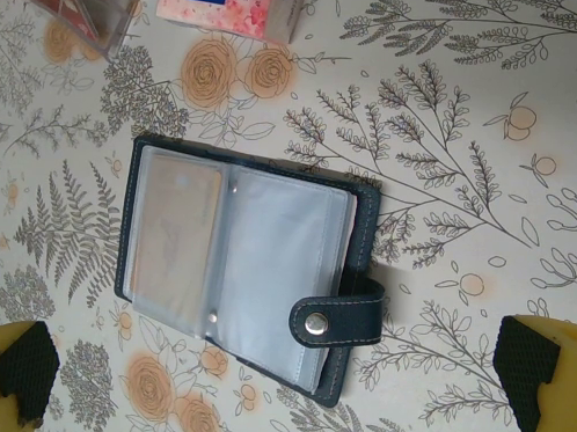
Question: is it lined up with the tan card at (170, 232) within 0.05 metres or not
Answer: no

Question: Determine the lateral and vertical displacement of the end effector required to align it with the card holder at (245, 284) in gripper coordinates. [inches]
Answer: 0.5 inches to the left, then 3.1 inches down

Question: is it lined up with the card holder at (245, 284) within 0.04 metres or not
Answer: no

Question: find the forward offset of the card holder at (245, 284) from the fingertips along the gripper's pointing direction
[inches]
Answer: 4.5 inches

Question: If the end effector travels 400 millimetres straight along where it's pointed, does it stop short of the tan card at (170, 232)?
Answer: no

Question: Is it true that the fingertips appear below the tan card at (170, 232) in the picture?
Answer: yes

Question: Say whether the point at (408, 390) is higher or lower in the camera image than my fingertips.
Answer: lower

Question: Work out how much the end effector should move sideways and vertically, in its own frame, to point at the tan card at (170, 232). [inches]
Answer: 2.2 inches to the left, then 2.7 inches down

